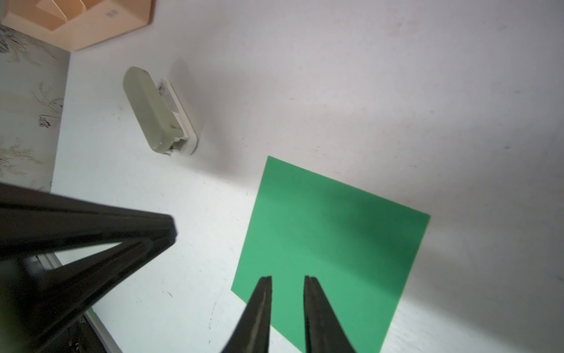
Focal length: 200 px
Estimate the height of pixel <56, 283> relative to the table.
10.8cm
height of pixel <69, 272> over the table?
10.4cm
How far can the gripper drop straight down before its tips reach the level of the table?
5.2cm
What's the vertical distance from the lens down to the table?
13.8cm
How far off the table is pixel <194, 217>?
0.0cm
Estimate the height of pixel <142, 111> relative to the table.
3.9cm
